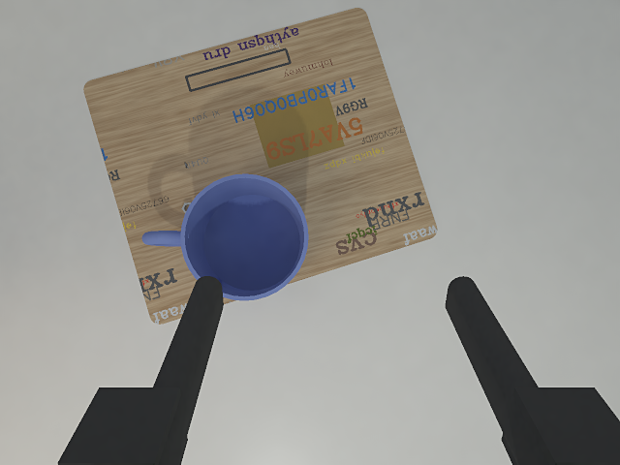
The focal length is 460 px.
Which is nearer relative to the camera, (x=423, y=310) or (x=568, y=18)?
(x=423, y=310)

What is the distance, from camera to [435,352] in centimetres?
42.0

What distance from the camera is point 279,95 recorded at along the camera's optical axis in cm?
42.7

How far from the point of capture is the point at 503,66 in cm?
44.3

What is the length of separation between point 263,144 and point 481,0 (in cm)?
25.4

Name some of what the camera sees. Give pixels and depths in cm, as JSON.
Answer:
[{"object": "mug", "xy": [241, 235], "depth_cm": 41.1}]

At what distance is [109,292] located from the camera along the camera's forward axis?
407 millimetres

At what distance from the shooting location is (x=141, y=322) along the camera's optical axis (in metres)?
0.407

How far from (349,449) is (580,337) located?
0.777 ft

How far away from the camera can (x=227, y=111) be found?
1.387 ft

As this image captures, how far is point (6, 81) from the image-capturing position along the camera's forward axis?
0.414m

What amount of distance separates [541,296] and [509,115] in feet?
0.567

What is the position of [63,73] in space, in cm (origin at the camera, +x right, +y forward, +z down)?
(-22.2, 41.8, -14.4)

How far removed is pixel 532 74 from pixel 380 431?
363 millimetres

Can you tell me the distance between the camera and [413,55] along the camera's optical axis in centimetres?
43.8

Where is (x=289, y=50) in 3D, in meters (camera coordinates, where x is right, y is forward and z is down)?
(-0.019, 0.430, -0.169)
